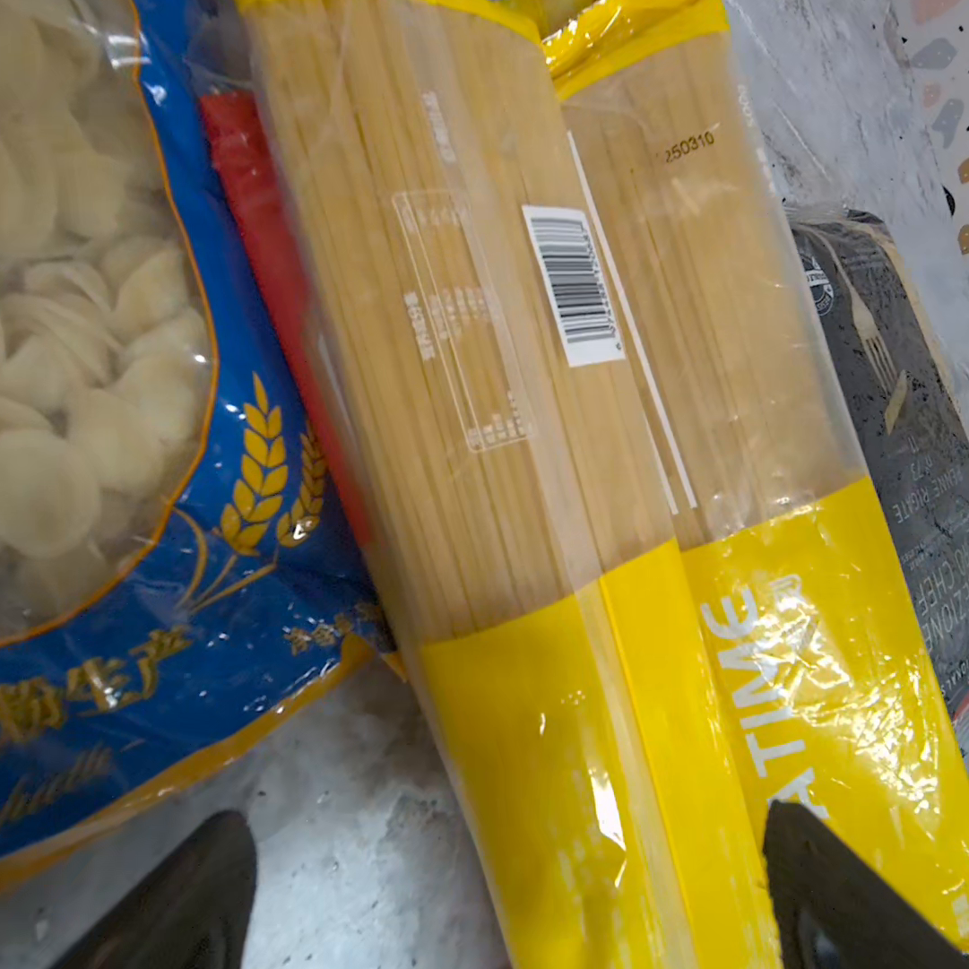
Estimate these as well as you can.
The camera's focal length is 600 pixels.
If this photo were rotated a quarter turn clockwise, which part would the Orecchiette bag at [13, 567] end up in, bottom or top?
top

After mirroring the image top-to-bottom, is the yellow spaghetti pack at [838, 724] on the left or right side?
right

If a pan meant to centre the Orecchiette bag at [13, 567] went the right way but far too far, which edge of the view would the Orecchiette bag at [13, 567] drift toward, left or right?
right

